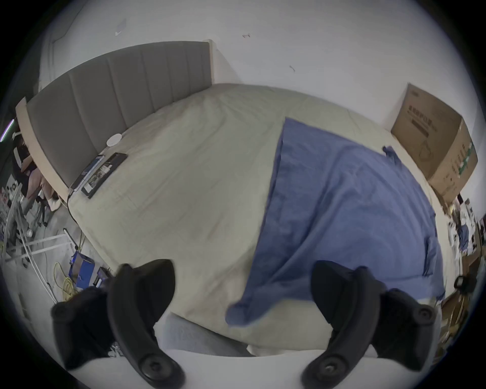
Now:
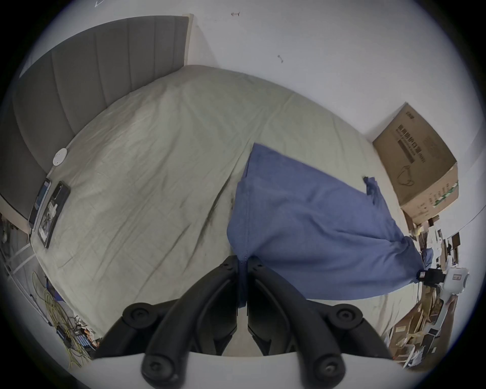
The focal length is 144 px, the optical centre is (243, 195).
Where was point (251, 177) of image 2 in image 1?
[285, 138]
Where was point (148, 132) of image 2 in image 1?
[199, 119]
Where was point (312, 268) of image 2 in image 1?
[351, 198]
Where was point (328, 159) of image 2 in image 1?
[347, 134]
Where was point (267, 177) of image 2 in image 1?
[298, 138]
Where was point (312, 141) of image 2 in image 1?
[331, 123]
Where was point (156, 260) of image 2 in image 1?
[212, 184]
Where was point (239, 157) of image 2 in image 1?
[274, 129]
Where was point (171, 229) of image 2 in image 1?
[226, 165]
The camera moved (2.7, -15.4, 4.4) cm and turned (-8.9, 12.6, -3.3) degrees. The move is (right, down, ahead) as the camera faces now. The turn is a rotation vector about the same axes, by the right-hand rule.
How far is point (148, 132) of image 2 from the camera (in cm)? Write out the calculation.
Same point in image 1: (199, 119)
Lens distortion: too large to triangulate
Estimated depth ≈ 27.9 cm
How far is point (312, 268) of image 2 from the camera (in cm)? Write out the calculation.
Same point in image 1: (351, 198)
Lens distortion: too large to triangulate
Estimated depth ≈ 22.1 cm
